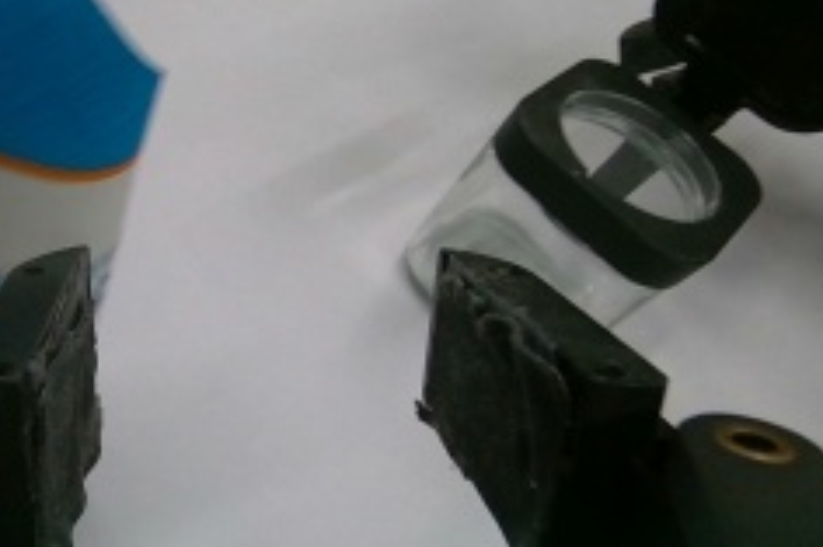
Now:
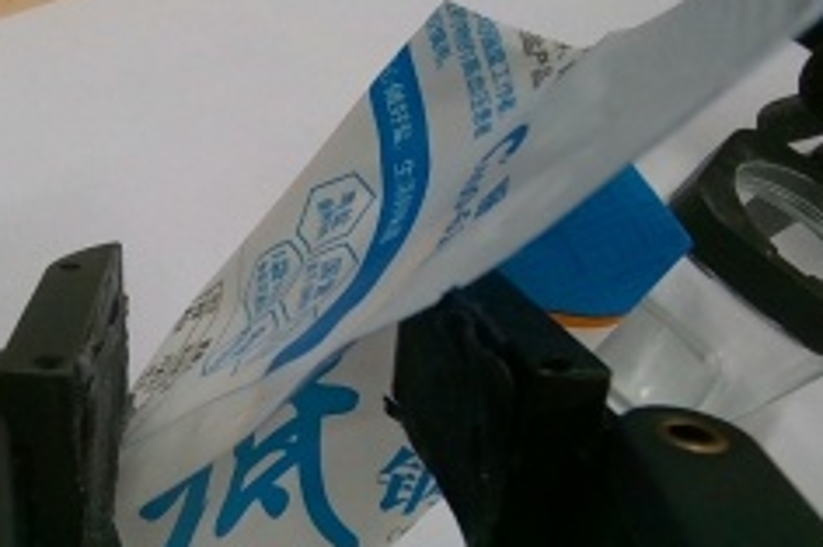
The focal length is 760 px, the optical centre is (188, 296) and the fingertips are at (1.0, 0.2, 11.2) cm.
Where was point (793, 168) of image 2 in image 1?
[637, 99]
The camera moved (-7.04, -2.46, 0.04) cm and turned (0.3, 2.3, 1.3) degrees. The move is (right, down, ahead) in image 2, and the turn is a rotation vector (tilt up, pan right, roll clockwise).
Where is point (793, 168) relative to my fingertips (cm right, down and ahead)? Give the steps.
Match in image 1: (637, 99)
Lens distortion: small
Without the rotation = (637, 99) rotated by (-0.3, -2.3, -1.3) degrees = (592, 98)
Disparity in x = 592 - 793 = -201 px
Pixels from centre = 592 - 188 = 404 px
Depth = (focal length · move right - pixels from centre · move ahead) / disparity = (760 · (-7.04) - 404 · 0.04) / (-201) = (-5350.4 - 16.16) / (-201) = -5366.56 / (-201) = 26.7 cm
Right of the camera ≈ 21.5 cm
Down from the camera ≈ -4.5 cm
From the fingertips = (right, down, depth) - fingertips = (21.5, -4.5, 26.7) - (1.0, 0.2, 11.2) = (20.5, -4.7, 15.5) cm
If I closed now, would that point be between the fingertips? no
